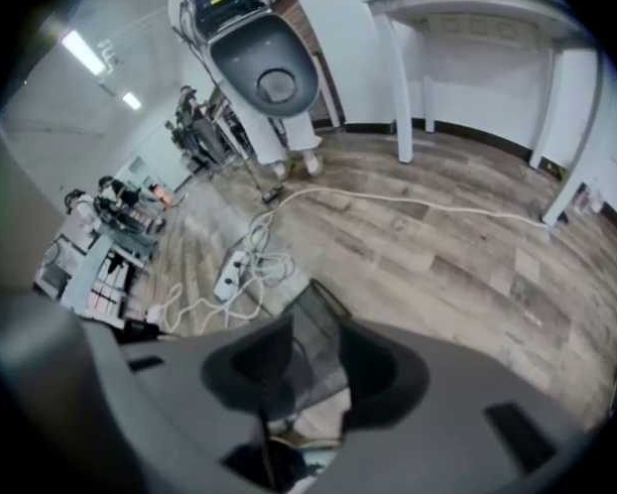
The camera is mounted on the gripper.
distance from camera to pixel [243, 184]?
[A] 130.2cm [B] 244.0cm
A
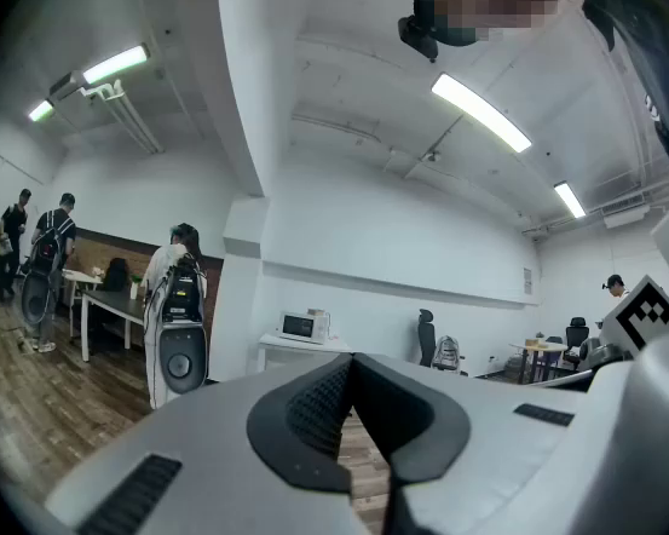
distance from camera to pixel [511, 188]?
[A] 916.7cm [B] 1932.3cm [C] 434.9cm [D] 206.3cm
D
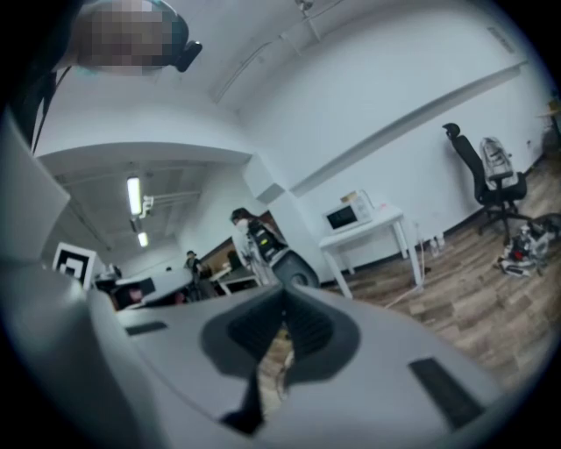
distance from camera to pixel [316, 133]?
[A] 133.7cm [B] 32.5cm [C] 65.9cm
A
